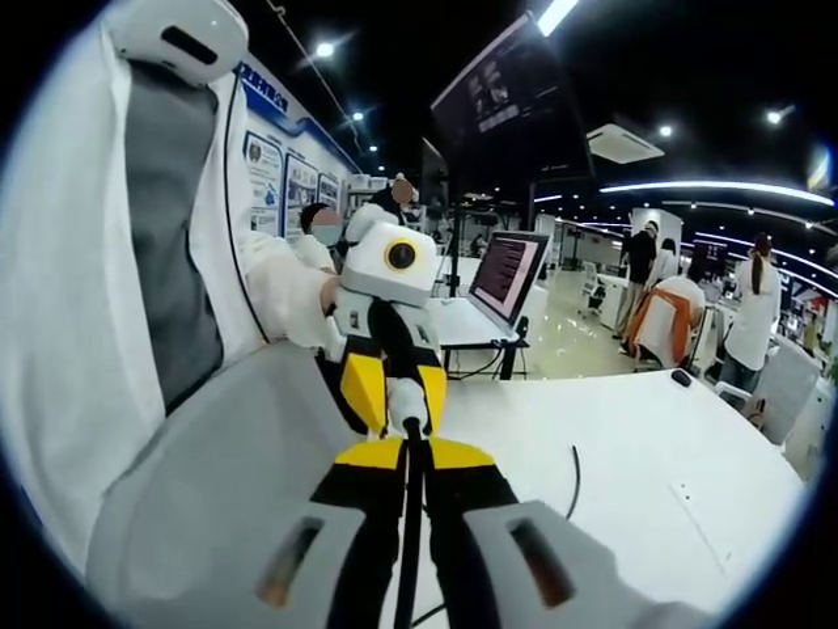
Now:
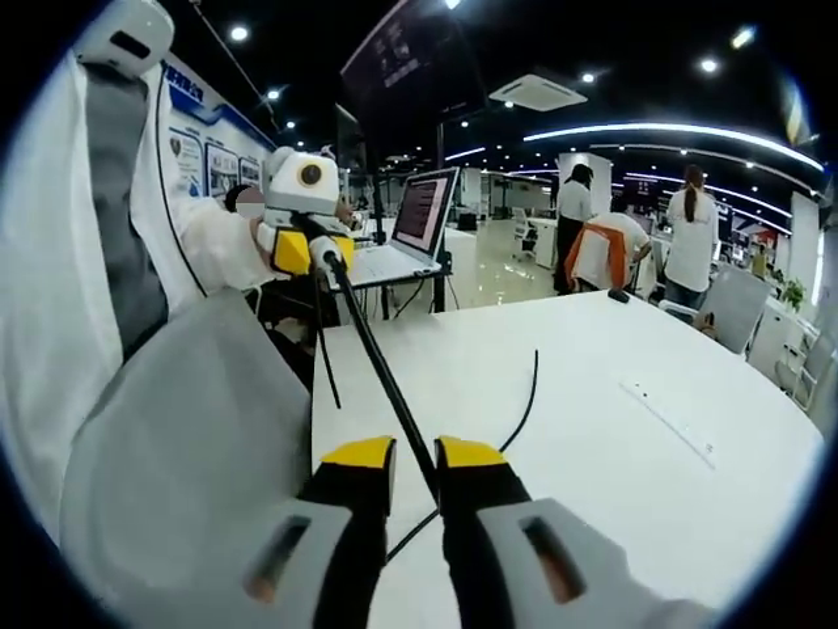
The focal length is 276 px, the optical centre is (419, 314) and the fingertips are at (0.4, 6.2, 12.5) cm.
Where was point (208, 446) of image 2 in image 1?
[249, 499]
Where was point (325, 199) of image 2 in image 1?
[414, 287]
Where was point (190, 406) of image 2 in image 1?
[236, 461]
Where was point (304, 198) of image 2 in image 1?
[389, 283]
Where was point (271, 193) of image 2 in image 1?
[350, 271]
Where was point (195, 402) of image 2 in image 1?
[242, 457]
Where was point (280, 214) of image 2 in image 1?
[358, 301]
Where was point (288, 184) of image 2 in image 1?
[372, 263]
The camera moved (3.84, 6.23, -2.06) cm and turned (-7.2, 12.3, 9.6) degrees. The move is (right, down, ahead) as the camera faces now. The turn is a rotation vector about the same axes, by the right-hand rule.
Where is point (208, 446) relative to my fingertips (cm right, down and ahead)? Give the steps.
In image 1: (249, 499)
Lens distortion: too large to triangulate
Depth by eye ≈ 20.4 cm
Right of the camera ≈ -22.5 cm
Down from the camera ≈ 14.1 cm
From the fingertips = (right, down, depth) - fingertips = (-22.5, 14.1, 20.4) - (0.4, 6.2, 12.5) = (-22.9, 7.9, 7.9) cm
Between the fingers? no
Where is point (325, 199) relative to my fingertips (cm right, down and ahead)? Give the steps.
In image 1: (414, 287)
Lens distortion: too large to triangulate
Depth by eye ≈ 25.7 cm
Right of the camera ≈ -9.8 cm
Down from the camera ≈ -11.9 cm
From the fingertips = (right, down, depth) - fingertips = (-9.8, -11.9, 25.7) - (0.4, 6.2, 12.5) = (-10.2, -18.1, 13.2) cm
Between the fingers? no
